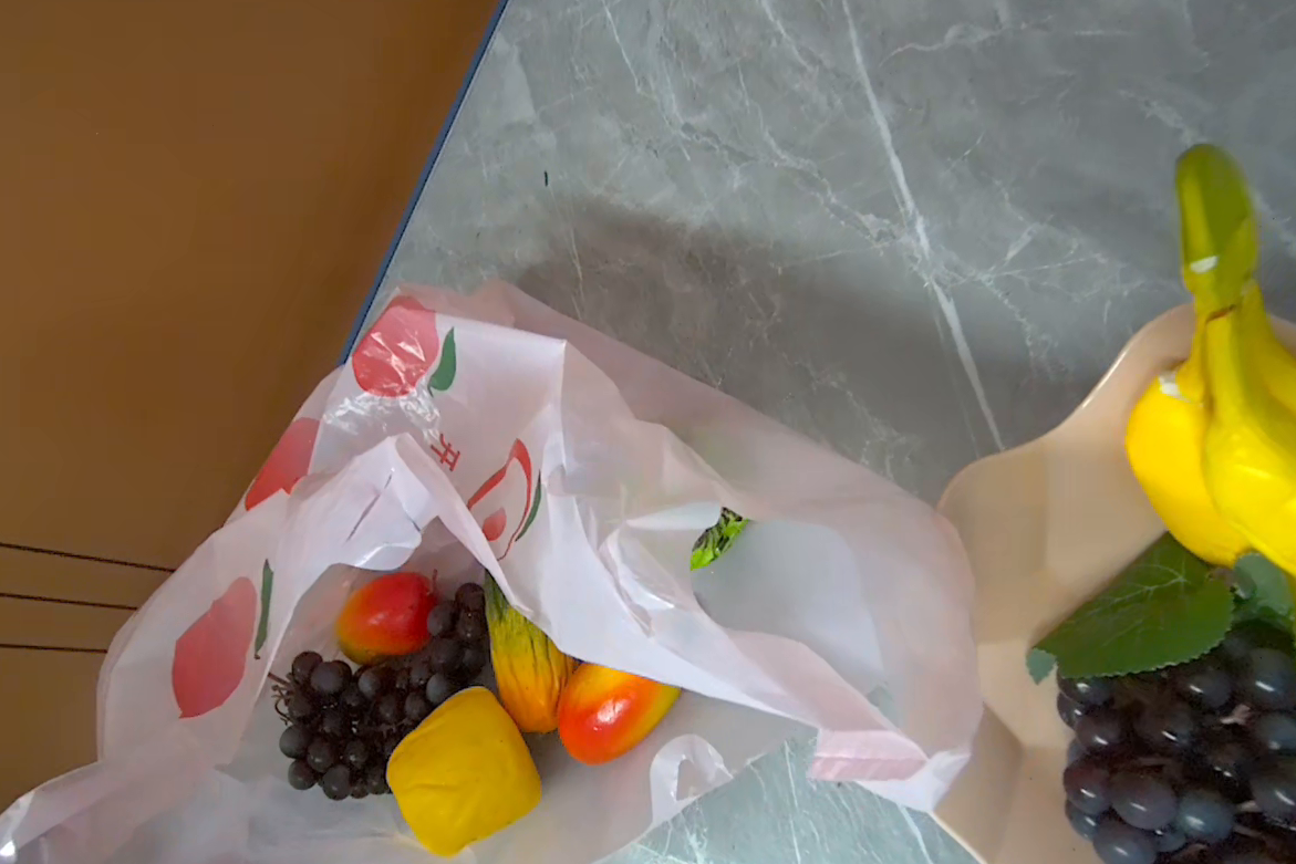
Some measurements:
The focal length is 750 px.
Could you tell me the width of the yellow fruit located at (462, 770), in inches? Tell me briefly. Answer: About 2.7 in across.
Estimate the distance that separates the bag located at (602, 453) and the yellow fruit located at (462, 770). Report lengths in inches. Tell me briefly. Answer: The distance is about 8.0 in.
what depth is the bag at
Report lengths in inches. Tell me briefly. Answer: Depth: 10.4 in.
